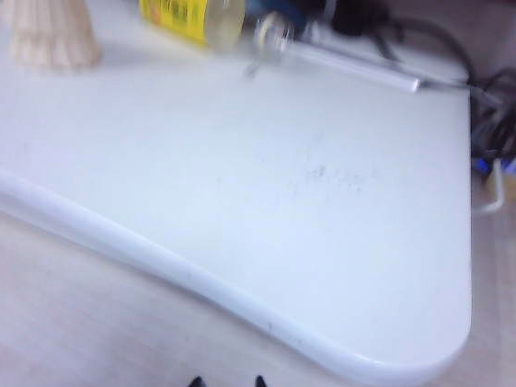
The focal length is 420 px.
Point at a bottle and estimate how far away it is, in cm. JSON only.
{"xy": [210, 22], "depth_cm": 37.6}
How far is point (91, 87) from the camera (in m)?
0.304
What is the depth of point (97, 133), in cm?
26.3
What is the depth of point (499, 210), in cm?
38.1
